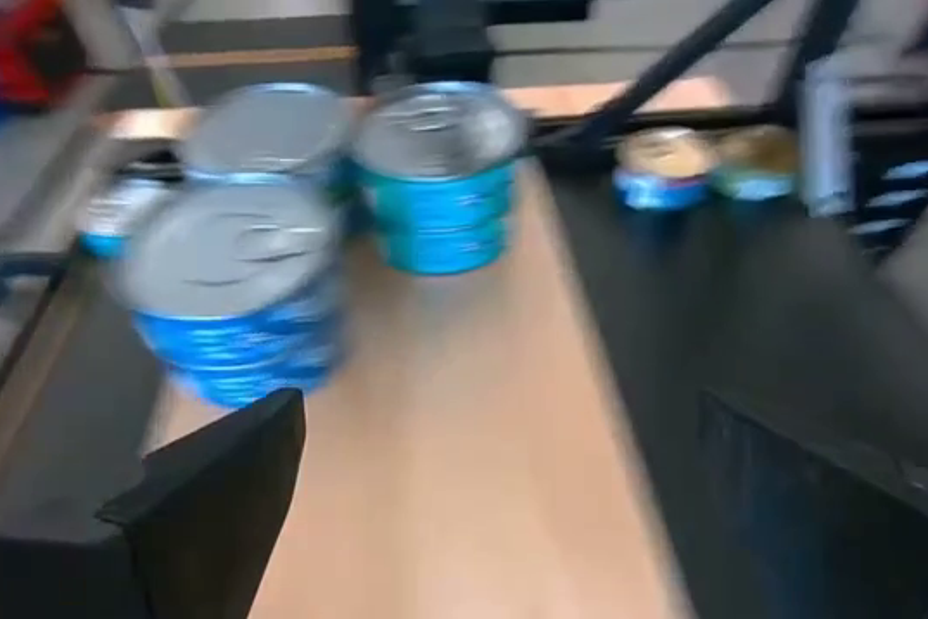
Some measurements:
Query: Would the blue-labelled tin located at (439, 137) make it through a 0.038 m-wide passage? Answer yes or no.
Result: no
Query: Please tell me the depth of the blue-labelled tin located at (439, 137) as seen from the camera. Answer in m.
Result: Roughly 0.266 m from the viewpoint.
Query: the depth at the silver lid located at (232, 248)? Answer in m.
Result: The depth is 0.221 m.
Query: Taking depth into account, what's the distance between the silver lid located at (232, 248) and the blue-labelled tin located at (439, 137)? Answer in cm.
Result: Just about 10.9 cm.
